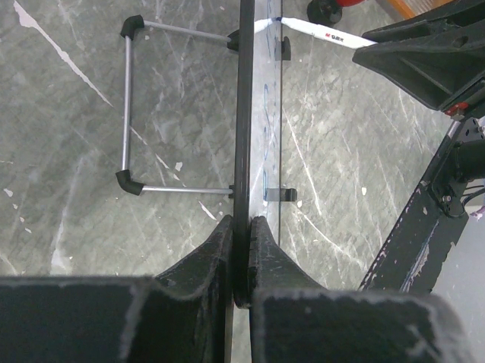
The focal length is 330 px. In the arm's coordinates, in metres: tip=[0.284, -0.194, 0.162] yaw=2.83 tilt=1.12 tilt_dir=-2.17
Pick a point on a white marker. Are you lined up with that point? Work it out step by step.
White marker: pixel (345, 39)
Spot straight below the gripper: (159, 225)
Offset right in the image: about 0.109 m
Offset up in the image: about 0.148 m
Image right, in the arm's axes = (cos(yaw), sin(yaw)) = (cos(2.83), sin(2.83)) = (-0.952, 0.307)
Image up, in the arm's axes = (-sin(yaw), cos(yaw)) = (-0.307, -0.952)
Move = offset right * image right + offset up * image up = 0.109 * (-0.952, 0.307) + 0.148 * (-0.307, -0.952) = (-0.149, -0.107) m
Goal = tip + move = (0.284, -0.194) + (-0.149, -0.107) = (0.135, -0.301) m
Length of the move = sqrt((-0.149)^2 + (-0.107)^2) = 0.183 m
Lined up (within 0.02 m)? 0.183 >= 0.02, so no
